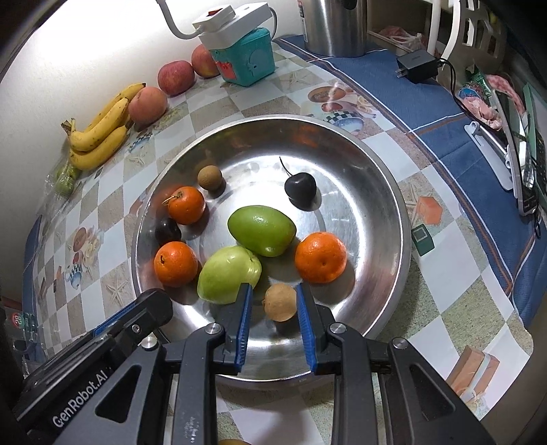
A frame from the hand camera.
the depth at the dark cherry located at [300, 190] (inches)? 6.7 in or so.
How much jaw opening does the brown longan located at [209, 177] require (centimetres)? I'd say 2.5 cm.
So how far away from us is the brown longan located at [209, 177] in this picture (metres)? 0.190 m, roughly.
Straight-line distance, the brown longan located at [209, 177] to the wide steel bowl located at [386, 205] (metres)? Just about 0.158 m.
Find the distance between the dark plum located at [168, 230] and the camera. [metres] The depth is 0.174 m.
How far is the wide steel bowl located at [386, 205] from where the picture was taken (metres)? It's roughly 0.142 m from the lens.
